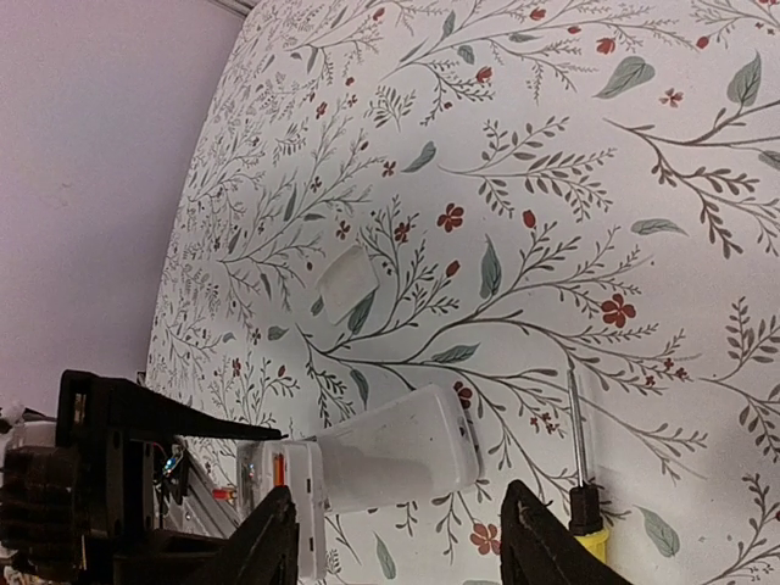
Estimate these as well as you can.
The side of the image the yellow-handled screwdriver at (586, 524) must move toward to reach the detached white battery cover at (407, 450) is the left.
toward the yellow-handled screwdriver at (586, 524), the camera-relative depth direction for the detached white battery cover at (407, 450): closer
